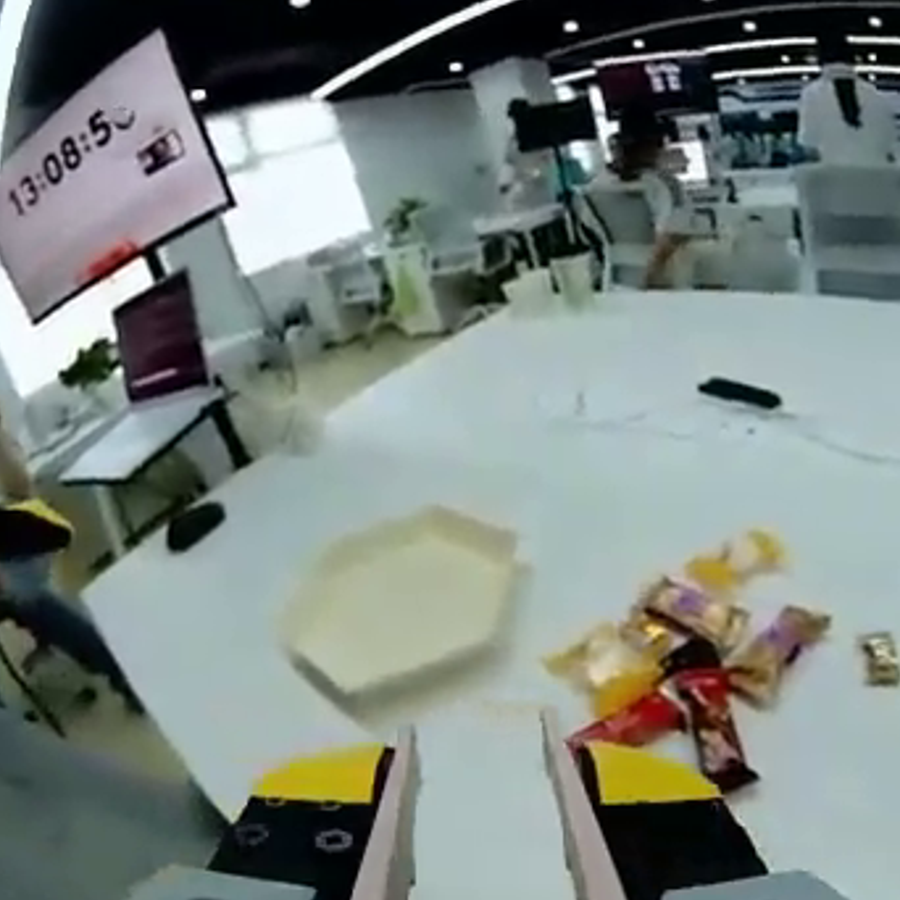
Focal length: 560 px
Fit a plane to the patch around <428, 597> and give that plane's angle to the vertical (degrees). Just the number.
89
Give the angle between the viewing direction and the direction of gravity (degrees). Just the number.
64
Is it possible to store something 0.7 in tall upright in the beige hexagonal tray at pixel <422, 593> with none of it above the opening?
Yes
